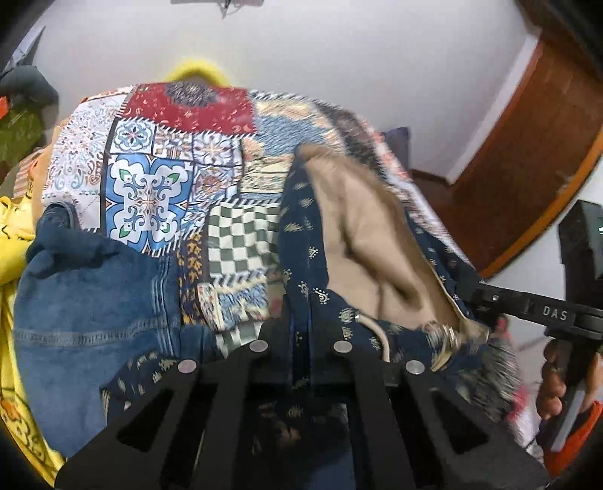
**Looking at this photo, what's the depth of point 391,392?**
Roughly 6.1cm from the viewpoint.

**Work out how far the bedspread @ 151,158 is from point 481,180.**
Around 211.2cm, point to point.

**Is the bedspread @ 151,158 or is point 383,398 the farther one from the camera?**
The bedspread @ 151,158 is further away.

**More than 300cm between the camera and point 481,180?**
no

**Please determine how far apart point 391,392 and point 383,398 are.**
Approximately 1.2cm.

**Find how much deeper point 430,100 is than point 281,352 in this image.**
Close to 104.9cm.

